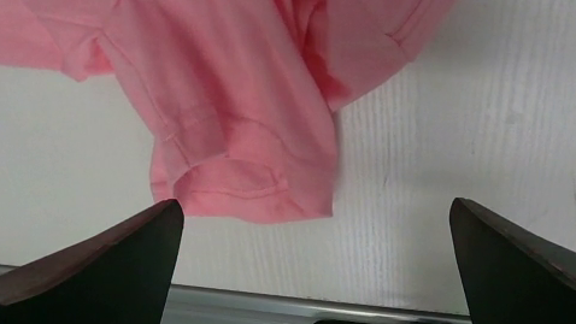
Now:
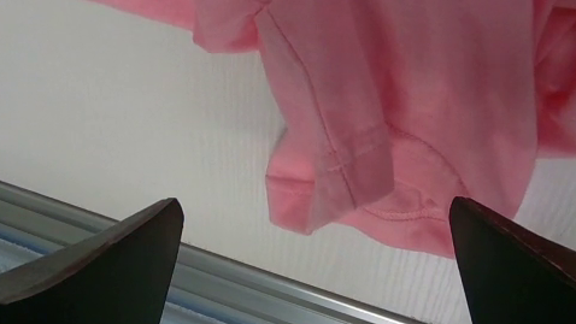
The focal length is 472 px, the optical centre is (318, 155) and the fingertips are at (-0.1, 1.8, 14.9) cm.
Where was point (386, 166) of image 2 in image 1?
[213, 135]
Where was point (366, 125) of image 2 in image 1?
[190, 104]
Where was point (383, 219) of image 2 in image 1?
[247, 199]
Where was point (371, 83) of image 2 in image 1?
[194, 76]
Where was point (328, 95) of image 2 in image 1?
[155, 85]
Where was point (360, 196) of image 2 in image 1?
[192, 158]
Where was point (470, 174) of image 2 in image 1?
[283, 132]
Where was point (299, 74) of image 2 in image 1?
[133, 74]
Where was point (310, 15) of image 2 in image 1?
[132, 30]
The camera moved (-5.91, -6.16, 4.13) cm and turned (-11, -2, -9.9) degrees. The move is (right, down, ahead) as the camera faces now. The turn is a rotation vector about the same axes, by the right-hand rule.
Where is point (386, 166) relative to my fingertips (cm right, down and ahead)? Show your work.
Same point in image 1: (213, 135)
Lens distortion: small
Corrected for the turn = (213, 135) rotated by (11, 2, 9.9) degrees = (240, 26)
Disparity in x = 240 − 386 = -146 px
Pixels from centre = 240 − 318 = -78 px
Depth = (focal length × move right − pixels from centre × move ahead) / disparity = (472 × (-5.91) − (-78) × 4.13) / (-146) = (-2789.52 − (-322.14)) / (-146) = -2467.38 / (-146) = 16.9 cm
Right of the camera = (x − centre x) × depth / focal length = (386 − 318) × 16.9 / 472 = 2.4 cm
Down from the camera = (y − centre y) × depth / focal length = (166 − 155) × 16.9 / 472 = 0.4 cm
Offset = (right, down, depth) − fingertips = (2.4, 0.4, 16.9) − (-0.1, 1.8, 14.9) = (2.5, -1.4, 2.0) cm
Would closing now pinch that exact spot? no
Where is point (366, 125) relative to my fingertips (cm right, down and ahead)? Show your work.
Same point in image 1: (190, 104)
Lens distortion: small
Corrected for the turn = (190, 104) rotated by (11, 2, 9.9) degrees = (221, -11)
Disparity in x = 221 − 366 = -145 px
Pixels from centre = 221 − 318 = -97 px
Depth = (focal length × move right − pixels from centre × move ahead) / disparity = (472 × (-5.91) − (-97) × 4.13) / (-145) = (-2789.52 − (-400.61)) / (-145) = -2388.91 / (-145) = 16.5 cm
Right of the camera = (x − centre x) × depth / focal length = (366 − 318) × 16.5 / 472 = 1.7 cm
Down from the camera = (y − centre y) × depth / focal length = (125 − 155) × 16.5 / 472 = -1.0 cm
Offset = (right, down, depth) − fingertips = (1.7, -1.0, 16.5) − (-0.1, 1.8, 14.9) = (1.8, -2.8, 1.6) cm
Would closing now pinch that exact spot? no
